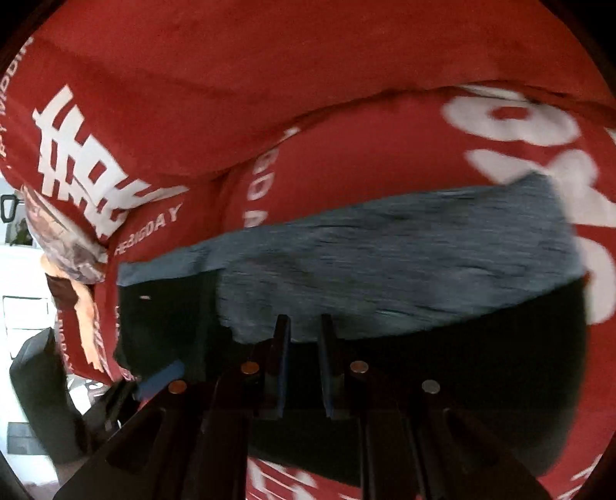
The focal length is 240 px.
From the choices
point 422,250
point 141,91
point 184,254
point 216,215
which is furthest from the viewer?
point 216,215

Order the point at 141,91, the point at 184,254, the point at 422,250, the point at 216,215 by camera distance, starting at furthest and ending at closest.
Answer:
the point at 216,215
the point at 184,254
the point at 141,91
the point at 422,250

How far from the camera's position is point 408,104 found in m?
0.16

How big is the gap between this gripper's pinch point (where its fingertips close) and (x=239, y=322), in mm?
57

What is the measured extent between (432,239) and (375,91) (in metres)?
0.15

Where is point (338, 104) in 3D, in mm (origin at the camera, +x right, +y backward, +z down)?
(37, -203, -163)

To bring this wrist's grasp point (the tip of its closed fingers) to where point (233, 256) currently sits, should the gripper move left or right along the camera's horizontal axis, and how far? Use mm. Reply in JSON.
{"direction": "left", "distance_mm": 59}

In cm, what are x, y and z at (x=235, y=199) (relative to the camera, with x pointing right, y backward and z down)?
(-8.1, -27.1, -7.6)

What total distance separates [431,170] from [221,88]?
6.97 inches

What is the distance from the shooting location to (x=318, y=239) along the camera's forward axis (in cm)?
14.8

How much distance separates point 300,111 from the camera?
0.636ft

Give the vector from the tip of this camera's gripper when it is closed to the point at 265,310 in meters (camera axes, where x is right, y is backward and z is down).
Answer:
(-0.025, -0.022, -0.005)

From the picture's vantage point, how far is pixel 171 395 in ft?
0.20

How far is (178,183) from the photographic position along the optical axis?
0.29m

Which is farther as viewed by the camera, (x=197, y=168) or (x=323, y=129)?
(x=197, y=168)

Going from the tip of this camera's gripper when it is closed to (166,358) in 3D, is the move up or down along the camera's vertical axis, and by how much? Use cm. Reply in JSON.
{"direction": "down", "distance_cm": 8.6}

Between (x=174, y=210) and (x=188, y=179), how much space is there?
0.08 m

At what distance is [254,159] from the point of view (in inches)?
10.43

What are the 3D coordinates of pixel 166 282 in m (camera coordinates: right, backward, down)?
(-0.171, -0.262, 0.025)

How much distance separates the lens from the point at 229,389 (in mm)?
69

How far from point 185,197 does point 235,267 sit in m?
0.23

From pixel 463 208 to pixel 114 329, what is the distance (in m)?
0.62

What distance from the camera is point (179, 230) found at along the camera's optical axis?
0.32 metres

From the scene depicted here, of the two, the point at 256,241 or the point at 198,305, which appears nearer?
the point at 256,241

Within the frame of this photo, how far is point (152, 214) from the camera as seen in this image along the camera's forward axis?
36.9cm

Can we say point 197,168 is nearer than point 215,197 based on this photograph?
Yes

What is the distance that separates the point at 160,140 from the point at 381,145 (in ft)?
0.74
